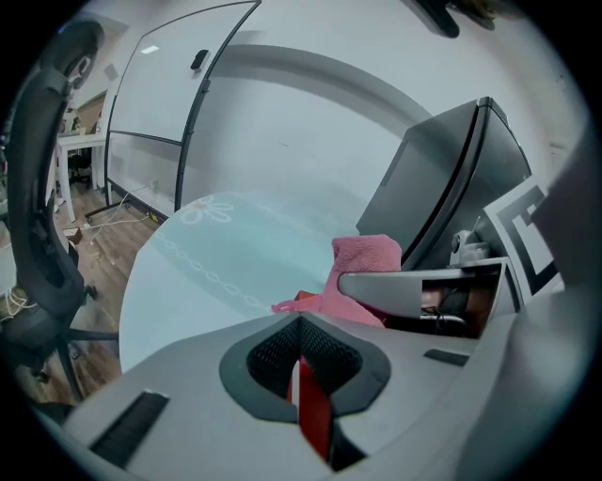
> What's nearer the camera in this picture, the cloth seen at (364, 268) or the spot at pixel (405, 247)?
It looks like the cloth seen at (364, 268) is nearer.
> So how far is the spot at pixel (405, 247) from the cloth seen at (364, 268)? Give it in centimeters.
Looks like 21 centimeters.
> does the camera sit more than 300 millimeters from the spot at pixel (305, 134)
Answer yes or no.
yes
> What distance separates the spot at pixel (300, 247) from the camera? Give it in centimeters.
29 centimeters from the camera.
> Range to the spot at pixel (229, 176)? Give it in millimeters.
The depth is 774 millimeters.
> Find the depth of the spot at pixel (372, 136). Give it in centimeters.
I'd estimate 60 centimeters.
